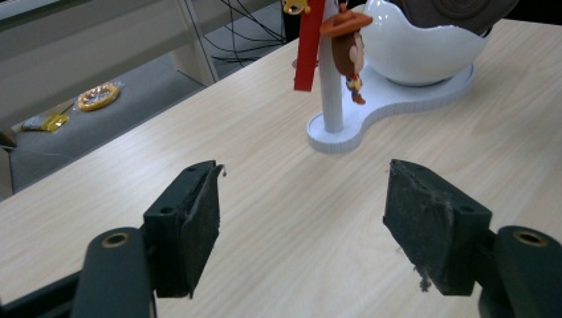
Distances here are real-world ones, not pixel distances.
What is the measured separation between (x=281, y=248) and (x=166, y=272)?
0.557 feet

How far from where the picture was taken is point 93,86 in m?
1.373

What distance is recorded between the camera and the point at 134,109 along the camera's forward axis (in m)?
1.807

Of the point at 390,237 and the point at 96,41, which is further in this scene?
the point at 96,41

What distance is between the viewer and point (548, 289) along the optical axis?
5.0 centimetres

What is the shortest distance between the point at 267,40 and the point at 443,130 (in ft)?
6.751

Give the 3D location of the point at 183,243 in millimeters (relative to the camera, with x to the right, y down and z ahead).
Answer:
(-24, 21, 71)

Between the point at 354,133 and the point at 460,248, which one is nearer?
the point at 460,248

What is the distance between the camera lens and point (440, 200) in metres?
0.074

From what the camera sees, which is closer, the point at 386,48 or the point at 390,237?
the point at 390,237

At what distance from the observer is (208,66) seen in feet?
5.542

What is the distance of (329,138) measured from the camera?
29.5 cm

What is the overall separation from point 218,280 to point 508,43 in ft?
1.530

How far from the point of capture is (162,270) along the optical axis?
7.1 centimetres

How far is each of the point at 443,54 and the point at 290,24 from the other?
1.277 metres

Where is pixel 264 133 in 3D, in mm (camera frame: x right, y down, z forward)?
(-20, -31, 343)

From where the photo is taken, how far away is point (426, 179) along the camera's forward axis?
85 millimetres

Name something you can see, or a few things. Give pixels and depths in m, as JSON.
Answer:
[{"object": "figurine", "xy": [346, 45], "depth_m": 0.206}]
